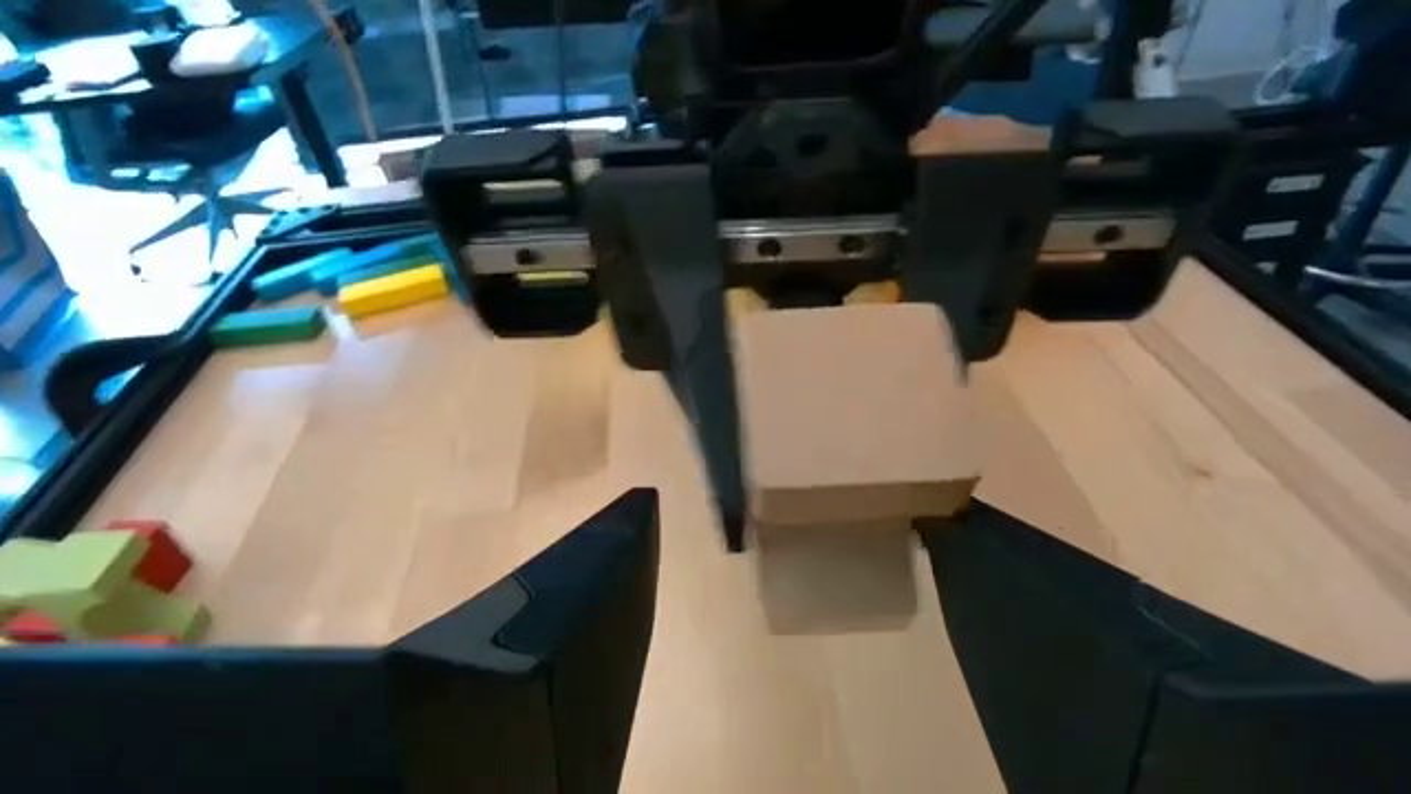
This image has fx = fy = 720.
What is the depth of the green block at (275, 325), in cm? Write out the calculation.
Real span ≈ 8.1 cm
Opposite edges: (209, 331), (326, 321)
Apparent span = √((326 - 209)² + (331 - 321)²) = 117 px
Depth = focal length · real span / apparent span = 720 · 8.1 / 117 = 49.8 cm
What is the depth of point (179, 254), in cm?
274.5
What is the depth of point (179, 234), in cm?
272.2
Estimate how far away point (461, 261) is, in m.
0.179
